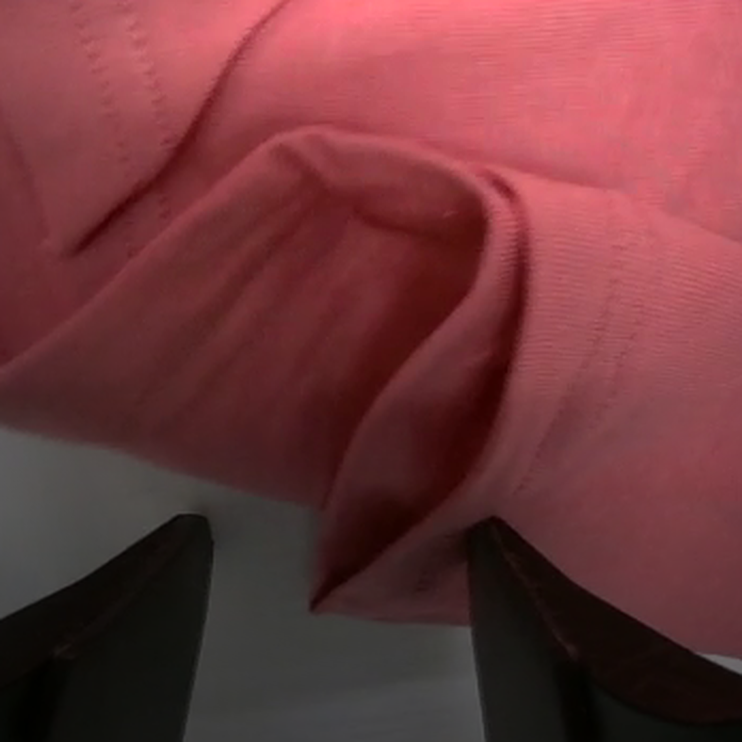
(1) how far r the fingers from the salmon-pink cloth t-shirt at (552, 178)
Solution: 2.7 in
